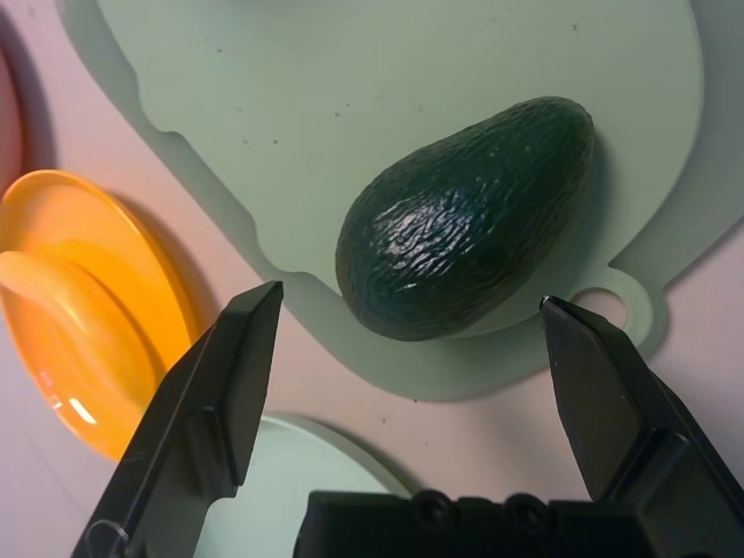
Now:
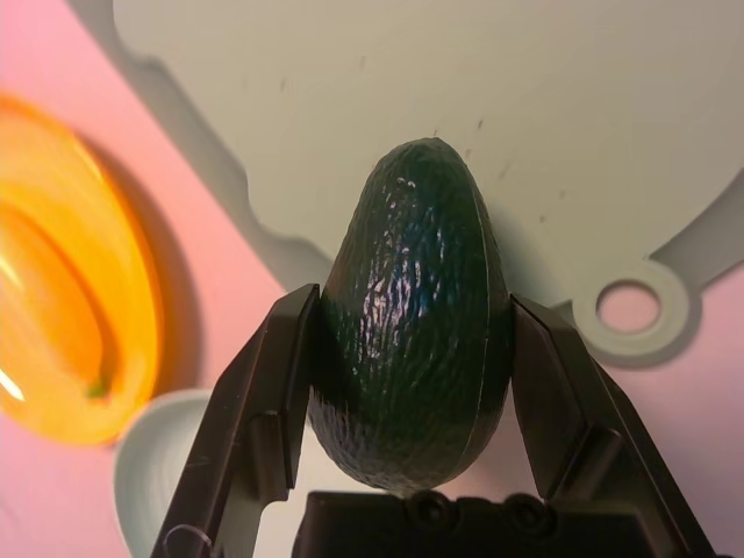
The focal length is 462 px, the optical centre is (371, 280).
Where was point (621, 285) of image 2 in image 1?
[588, 293]
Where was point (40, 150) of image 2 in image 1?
[91, 214]
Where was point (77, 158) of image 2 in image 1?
[119, 219]
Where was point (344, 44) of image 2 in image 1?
[321, 100]
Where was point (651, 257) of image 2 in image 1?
[610, 265]
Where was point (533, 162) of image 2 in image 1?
hidden
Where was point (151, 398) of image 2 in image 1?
hidden
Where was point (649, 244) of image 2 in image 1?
[607, 254]
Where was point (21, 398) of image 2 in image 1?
[93, 422]
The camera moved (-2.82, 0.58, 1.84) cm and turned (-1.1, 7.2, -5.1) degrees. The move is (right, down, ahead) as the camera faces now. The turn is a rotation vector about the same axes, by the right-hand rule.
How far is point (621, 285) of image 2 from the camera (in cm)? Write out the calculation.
Same point in image 1: (588, 293)
Lens distortion: small
With the camera's turn undone = (588, 293) rotated by (1.1, -7.2, 5.1) degrees = (519, 300)
Shift in x = 519 − 621 = -102 px
Pixels from centre = 519 − 371 = 148 px
Depth = (focal length × move right − pixels from centre × move ahead) ÷ shift = (462 × (-2.82) − 148 × 1.84) ÷ (-102) = (-1302.84 − 272.32) ÷ (-102) = -1575.16 ÷ (-102) = 15.4 cm
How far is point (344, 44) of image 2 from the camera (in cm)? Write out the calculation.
Same point in image 1: (321, 100)
Lens distortion: small
With the camera's turn undone = (321, 100) rotated by (1.1, -7.2, 5.1) degrees = (278, 80)
Shift in x = 278 − 344 = -66 px
Pixels from centre = 278 − 371 = -93 px
Depth = (focal length × move right − pixels from centre × move ahead) ÷ shift = (462 × (-2.82) − (-93) × 1.84) ÷ (-66) = (-1302.84 − (-171.12)) ÷ (-66) = -1131.72 ÷ (-66) = 17.1 cm
